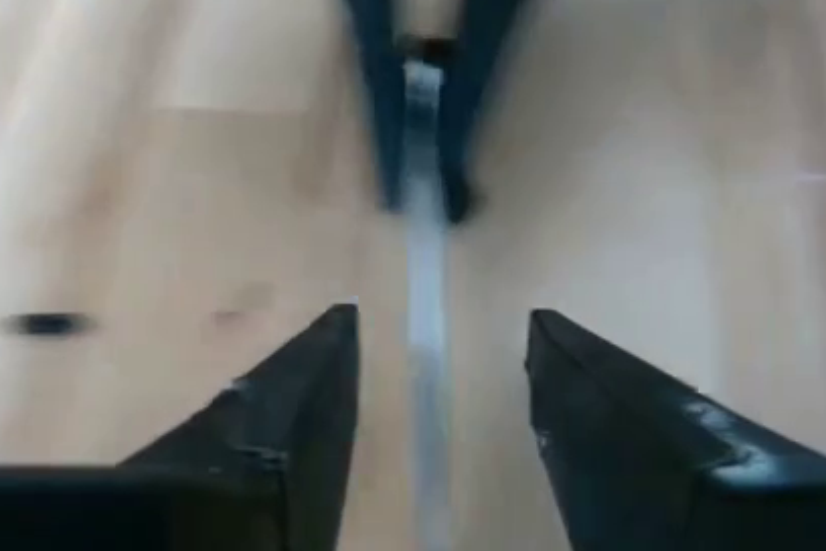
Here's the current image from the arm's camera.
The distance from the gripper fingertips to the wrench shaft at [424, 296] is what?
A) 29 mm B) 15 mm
A) 29 mm
